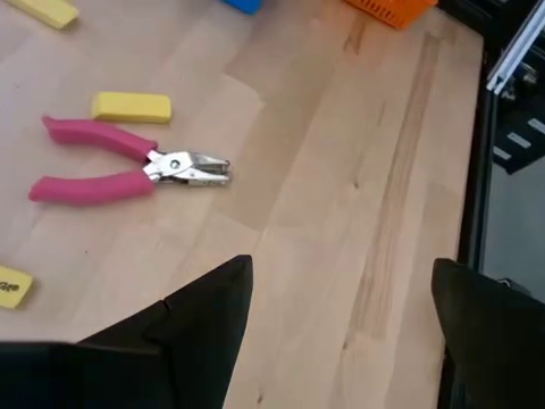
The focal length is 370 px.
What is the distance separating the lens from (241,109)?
0.35 meters

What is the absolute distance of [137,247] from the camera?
276mm

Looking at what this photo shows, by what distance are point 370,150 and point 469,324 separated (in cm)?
31.2

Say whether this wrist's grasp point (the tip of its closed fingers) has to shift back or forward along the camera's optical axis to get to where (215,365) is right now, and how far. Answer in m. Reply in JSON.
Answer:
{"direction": "back", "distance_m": 0.028}

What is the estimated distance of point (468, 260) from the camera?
0.35 m

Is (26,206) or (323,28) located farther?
(323,28)

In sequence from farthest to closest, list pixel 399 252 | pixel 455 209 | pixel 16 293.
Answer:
pixel 455 209 > pixel 399 252 > pixel 16 293

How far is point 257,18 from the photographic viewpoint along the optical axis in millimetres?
403

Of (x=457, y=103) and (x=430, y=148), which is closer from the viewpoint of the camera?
(x=430, y=148)

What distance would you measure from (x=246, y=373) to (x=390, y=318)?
13.0cm

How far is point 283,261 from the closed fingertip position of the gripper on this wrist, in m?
0.20

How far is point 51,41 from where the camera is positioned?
32.2 cm

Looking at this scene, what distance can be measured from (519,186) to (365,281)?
1767 mm

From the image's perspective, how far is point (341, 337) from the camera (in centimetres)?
29.0

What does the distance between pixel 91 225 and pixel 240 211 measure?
0.355ft

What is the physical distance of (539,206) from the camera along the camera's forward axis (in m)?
1.67

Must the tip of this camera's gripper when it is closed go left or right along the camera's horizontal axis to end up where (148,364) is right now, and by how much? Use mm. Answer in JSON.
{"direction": "left", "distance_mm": 38}

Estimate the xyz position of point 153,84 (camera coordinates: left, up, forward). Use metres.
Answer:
(0.103, 0.105, 0.334)

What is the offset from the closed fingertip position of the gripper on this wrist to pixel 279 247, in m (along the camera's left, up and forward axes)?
(0.014, -0.015, 0.198)

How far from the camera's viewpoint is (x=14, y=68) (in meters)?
0.30

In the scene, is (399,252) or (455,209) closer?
(399,252)

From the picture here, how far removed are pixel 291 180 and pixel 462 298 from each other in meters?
0.26

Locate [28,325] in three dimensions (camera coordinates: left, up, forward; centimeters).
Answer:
(15.0, -7.5, 24.0)

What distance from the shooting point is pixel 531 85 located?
0.56 metres

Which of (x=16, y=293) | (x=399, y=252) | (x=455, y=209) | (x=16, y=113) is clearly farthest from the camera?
(x=455, y=209)

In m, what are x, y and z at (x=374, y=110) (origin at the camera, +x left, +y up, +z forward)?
(-0.113, 0.104, 0.400)

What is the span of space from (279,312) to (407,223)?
0.16 metres
